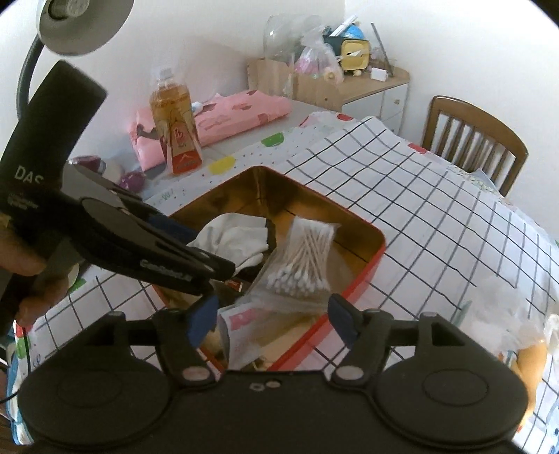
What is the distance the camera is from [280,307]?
212 millimetres

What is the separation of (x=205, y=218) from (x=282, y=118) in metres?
0.37

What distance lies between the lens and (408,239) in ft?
1.00

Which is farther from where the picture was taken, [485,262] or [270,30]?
[270,30]

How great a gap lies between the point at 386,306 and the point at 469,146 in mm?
978

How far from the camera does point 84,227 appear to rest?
0.10 m

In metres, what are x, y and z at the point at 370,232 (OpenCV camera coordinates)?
(0.092, -0.005, 0.240)

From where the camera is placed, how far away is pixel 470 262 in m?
0.27

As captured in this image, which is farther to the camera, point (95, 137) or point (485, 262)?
point (95, 137)

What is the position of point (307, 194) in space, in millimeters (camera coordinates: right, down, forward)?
(35, -48, 282)

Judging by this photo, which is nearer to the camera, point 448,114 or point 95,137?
point 95,137

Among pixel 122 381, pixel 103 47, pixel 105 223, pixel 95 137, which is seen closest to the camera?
pixel 122 381

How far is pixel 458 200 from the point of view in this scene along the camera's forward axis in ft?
1.15

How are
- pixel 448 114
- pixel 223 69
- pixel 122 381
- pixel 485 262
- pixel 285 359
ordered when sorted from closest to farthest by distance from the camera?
pixel 122 381
pixel 285 359
pixel 485 262
pixel 223 69
pixel 448 114

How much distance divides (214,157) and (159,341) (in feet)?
1.40

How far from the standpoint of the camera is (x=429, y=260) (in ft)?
0.92

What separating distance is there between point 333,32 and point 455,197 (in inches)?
32.66

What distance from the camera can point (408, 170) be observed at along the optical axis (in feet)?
1.32

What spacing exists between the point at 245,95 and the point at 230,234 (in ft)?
1.69

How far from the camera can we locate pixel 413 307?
0.795 ft

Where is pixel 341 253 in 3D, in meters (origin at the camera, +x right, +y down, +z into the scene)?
(0.073, 0.017, 0.280)

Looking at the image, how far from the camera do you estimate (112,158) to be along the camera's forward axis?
0.49 m

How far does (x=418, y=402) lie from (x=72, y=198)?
0.15 metres
